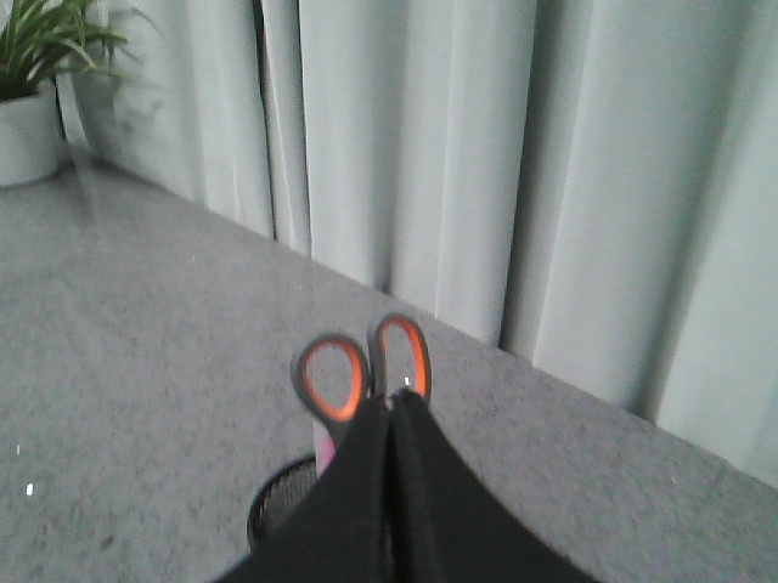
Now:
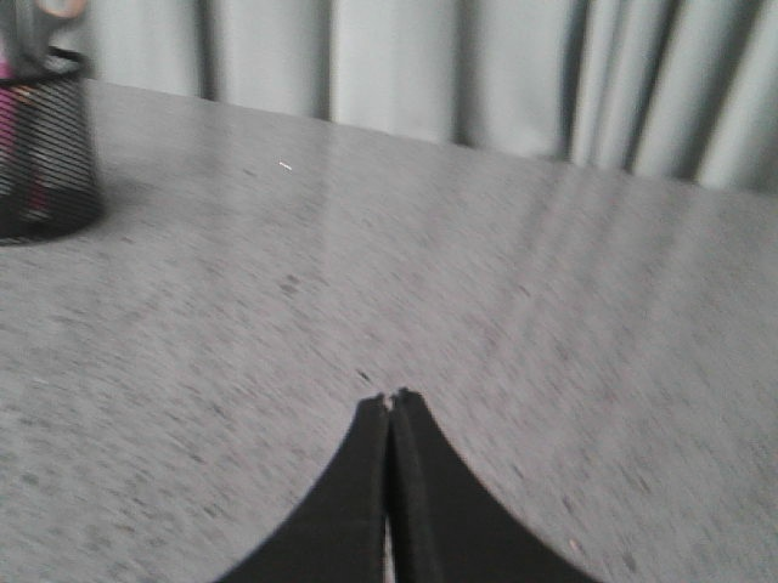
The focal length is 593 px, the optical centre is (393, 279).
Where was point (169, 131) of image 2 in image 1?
[475, 432]
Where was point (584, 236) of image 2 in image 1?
out of view
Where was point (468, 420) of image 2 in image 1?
out of view
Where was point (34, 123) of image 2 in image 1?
out of view
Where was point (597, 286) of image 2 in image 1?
out of view
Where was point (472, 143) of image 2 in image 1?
out of view
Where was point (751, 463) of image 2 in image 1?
out of view
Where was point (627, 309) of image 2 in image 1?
out of view
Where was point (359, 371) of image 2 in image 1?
out of view
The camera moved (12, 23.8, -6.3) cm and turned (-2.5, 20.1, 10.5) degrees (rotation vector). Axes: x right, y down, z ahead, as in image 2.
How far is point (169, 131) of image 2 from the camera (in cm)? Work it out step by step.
In image 1: (475, 432)
Lens distortion: small
Without the rotation = (475, 432) rotated by (2.5, -20.1, -10.5) degrees = (290, 407)
Shift in y = 407 − 131 = 276 px
Pixels from centre = 407 − 279 = 128 px
Depth = (focal length × move down − pixels from centre × move ahead) ÷ shift = (593 × 23.8 − 128 × (-6.3)) ÷ 276 = (14113.4 − (-806.4)) ÷ 276 = 14919.8 ÷ 276 = 54.1 cm
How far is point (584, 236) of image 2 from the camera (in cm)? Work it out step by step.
In image 1: out of view, so can't triangulate
Depth by eye ≈ 41.5 cm
